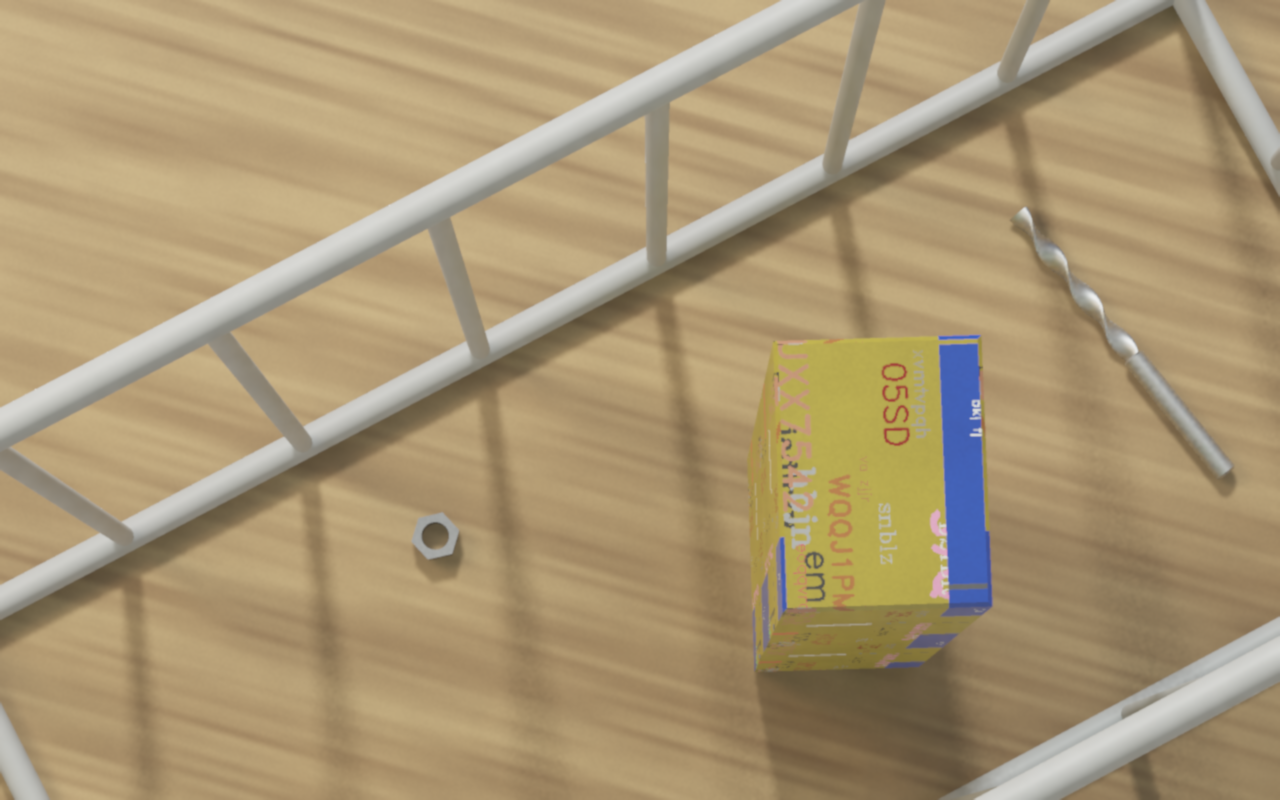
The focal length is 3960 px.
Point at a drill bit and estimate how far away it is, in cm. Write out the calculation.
Location: (1130, 353)
Opposite edges: (1018, 213), (1226, 473)
Size in pixels = √((1226 − 1018)² + (473 − 213)²) = 333 px
Physical size ≈ 7.5 cm
Distance from the camera = focal length × physical size / size in pixels = 3960 × 7.5 / 333 = 89.2 cm
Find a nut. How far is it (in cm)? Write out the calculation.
Location: (427, 523)
Opposite edges: (418, 518), (452, 554)
Size in pixels = √((452 − 418)² + (554 − 518)²) = 50 px
Physical size ≈ 1.1 cm
Distance from the camera = focal length × physical size / size in pixels = 3960 × 1.1 / 50 = 87.1 cm
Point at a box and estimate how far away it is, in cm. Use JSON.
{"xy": [868, 502], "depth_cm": 70.1}
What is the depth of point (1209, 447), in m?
0.896
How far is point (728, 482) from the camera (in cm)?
90.1
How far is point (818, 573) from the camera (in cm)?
69.9
